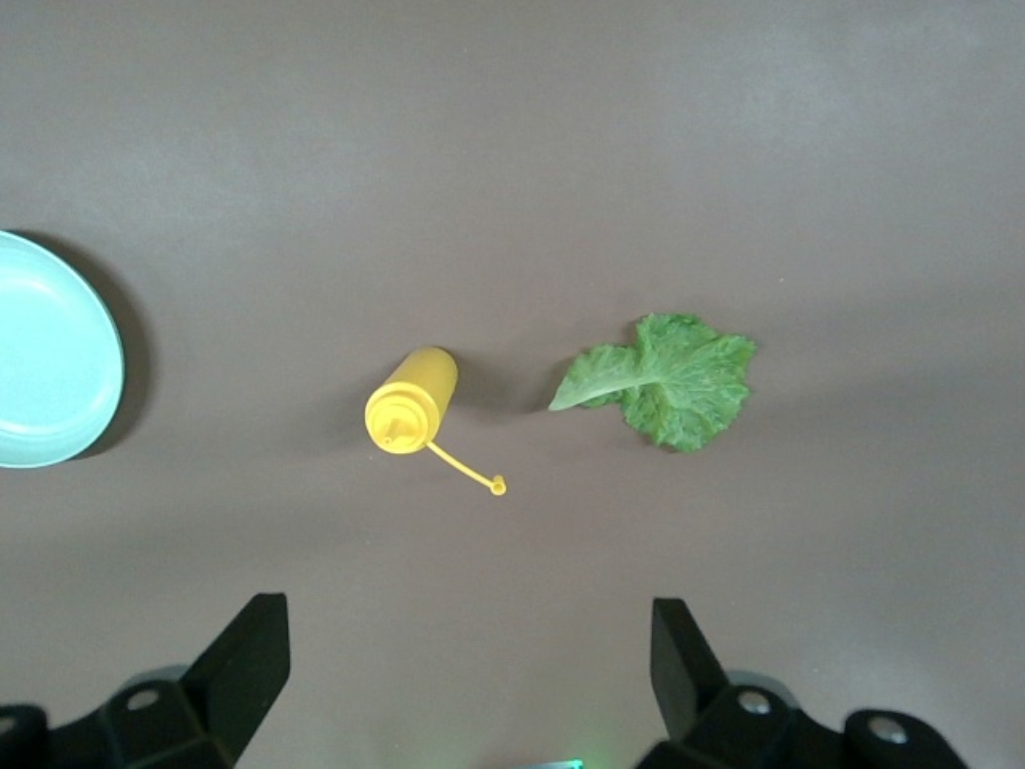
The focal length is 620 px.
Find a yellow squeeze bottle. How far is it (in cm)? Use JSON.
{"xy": [407, 407], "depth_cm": 38.1}
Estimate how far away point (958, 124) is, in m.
0.48
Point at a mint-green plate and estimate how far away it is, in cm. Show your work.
Location: (61, 361)
Edge pixels: (61, 261), (61, 460)
Span in pixels = 460 - 261 = 199 px
True span ~ 16.8 cm
Depth = focal length * true span / span in pixels = 620 * 16.8 / 199 = 52.3 cm
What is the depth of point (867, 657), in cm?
60.7
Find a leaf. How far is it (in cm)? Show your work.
Location: (678, 388)
Edge pixels: (586, 351), (741, 401)
Span in pixels = sqrt((741 - 586)**2 + (401 - 351)**2) = 163 px
True span ~ 14.0 cm
Depth = focal length * true span / span in pixels = 620 * 14.0 / 163 = 53.3 cm
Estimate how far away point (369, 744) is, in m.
0.63
